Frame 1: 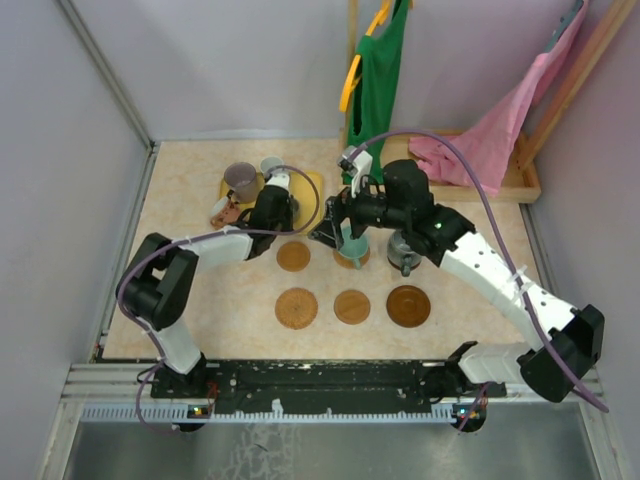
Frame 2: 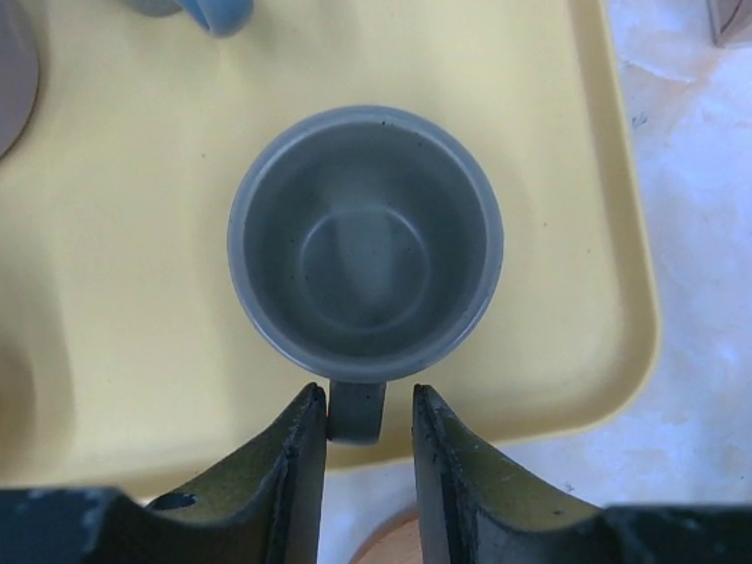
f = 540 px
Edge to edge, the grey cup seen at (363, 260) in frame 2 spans 65 millimeters.
